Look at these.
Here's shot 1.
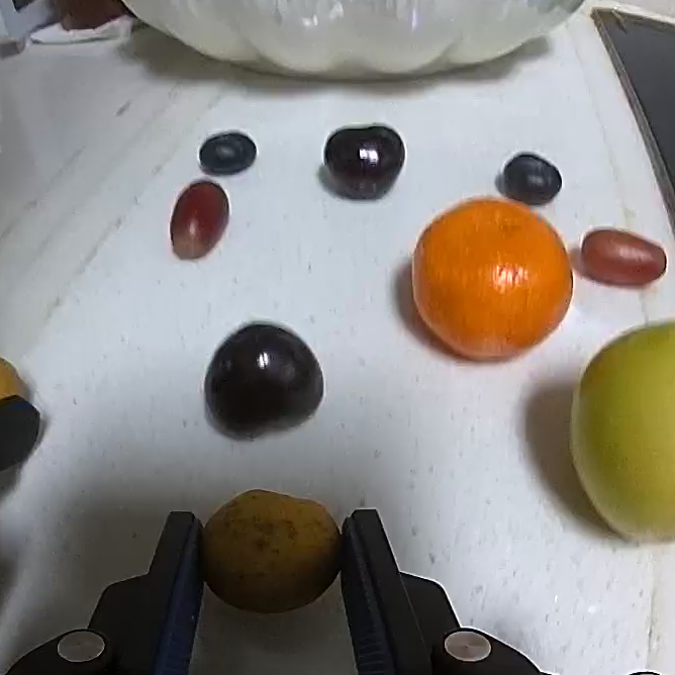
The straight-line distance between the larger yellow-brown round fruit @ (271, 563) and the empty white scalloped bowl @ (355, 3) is 21 centimetres.
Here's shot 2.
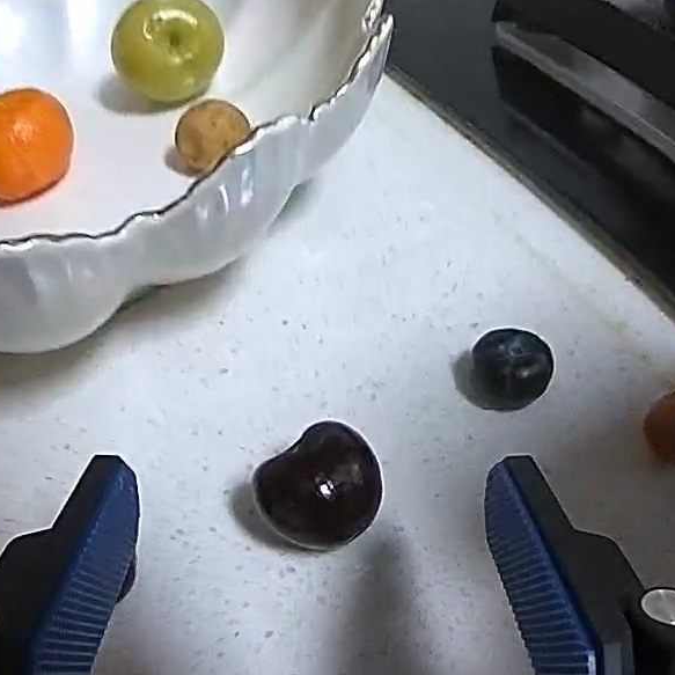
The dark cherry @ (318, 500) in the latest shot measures 3 centimetres across.
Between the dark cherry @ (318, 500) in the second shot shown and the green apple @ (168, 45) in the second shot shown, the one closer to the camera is the dark cherry.
